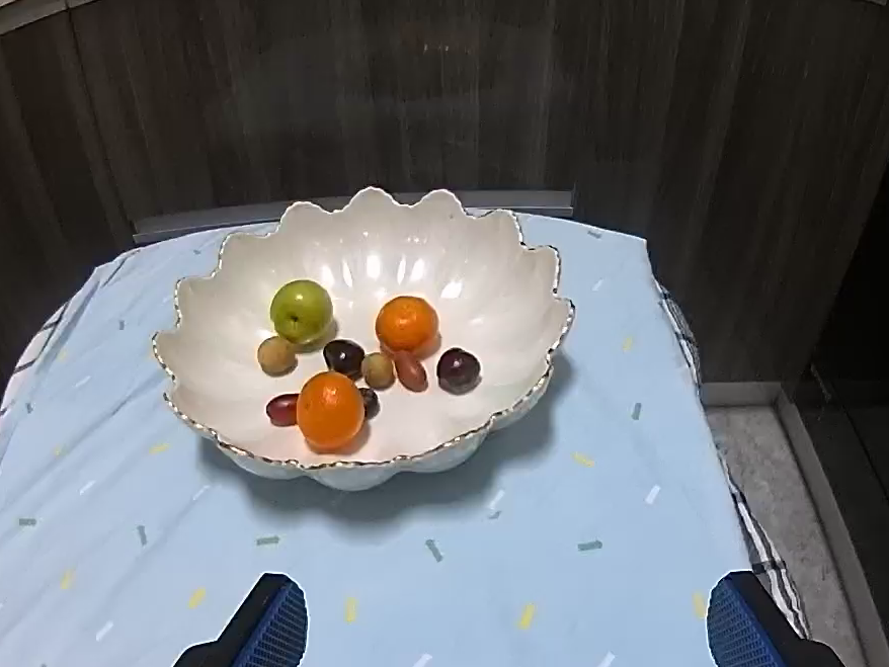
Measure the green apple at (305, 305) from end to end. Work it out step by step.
Real span ≈ 4.6 cm
Endpoints: (284, 337), (319, 285)
Apparent span = √((319 − 284)² + (337 − 285)²) = 63 px
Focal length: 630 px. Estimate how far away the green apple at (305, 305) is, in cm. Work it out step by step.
Distance from the camera = focal length × real span / apparent span = 630 × 4.6 / 63 = 46.0 cm
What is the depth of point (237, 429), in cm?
38.6
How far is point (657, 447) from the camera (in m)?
0.402
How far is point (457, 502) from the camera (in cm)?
37.9
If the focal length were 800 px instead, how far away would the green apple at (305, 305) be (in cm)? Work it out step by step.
Distance from the camera = focal length × real span / apparent span = 800 × 4.6 / 63 = 58.4 cm
